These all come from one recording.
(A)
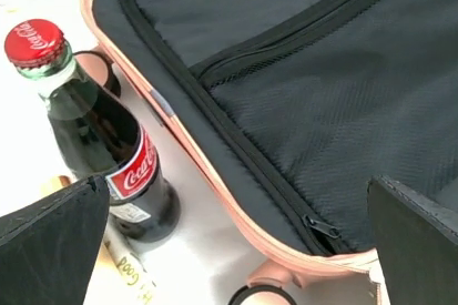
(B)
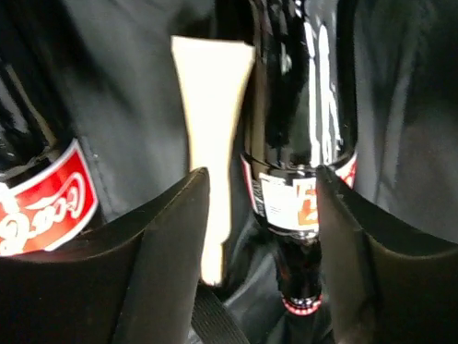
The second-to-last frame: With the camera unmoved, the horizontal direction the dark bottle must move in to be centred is right.
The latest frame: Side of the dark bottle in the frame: right.
